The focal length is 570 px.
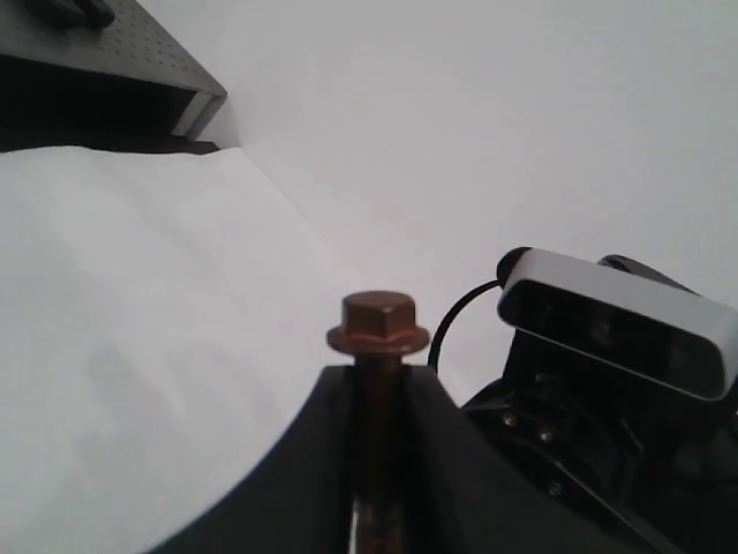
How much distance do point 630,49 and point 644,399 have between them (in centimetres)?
53.8

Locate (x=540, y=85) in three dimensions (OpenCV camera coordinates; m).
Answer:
(0.191, -0.186, 0.641)

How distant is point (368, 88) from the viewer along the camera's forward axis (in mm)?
710

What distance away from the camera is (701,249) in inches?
24.35

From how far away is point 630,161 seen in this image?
0.625 meters

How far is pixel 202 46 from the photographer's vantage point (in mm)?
780

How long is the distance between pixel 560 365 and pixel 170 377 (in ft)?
0.946

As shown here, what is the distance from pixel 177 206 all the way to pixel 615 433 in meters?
0.485

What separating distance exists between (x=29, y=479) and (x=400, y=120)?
1.784 ft

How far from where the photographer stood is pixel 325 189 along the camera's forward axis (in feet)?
2.484

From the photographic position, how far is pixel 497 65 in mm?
652

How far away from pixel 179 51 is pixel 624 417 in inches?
29.32

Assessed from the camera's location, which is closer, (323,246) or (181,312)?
(181,312)

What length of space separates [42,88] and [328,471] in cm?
54.5

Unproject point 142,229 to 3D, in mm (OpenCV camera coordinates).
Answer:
(-199, -20, 502)

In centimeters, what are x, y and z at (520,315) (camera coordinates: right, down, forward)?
(5.2, 2.2, 19.6)

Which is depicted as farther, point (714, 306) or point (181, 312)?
point (181, 312)

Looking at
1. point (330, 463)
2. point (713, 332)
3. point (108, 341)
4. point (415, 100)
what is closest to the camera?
point (330, 463)

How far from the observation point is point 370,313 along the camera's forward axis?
0.105 metres

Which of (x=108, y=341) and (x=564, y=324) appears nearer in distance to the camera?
(x=564, y=324)

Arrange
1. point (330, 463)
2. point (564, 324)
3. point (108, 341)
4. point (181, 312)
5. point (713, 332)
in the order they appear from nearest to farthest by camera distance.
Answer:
point (330, 463) → point (713, 332) → point (564, 324) → point (108, 341) → point (181, 312)

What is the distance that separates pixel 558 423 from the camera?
18.7cm

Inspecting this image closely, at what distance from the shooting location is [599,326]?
6.82 inches
